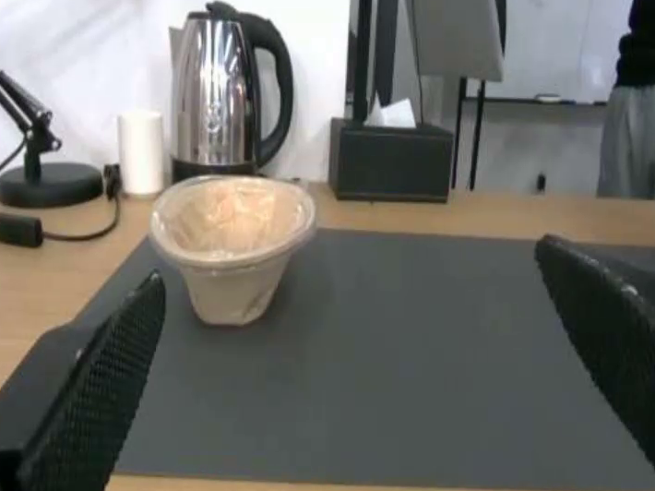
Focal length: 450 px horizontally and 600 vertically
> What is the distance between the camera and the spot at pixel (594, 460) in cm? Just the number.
26.3
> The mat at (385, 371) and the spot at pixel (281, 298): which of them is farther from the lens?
spot at pixel (281, 298)
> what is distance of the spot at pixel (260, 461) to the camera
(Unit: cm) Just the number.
24.1
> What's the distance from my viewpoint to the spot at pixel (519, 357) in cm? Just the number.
36.6
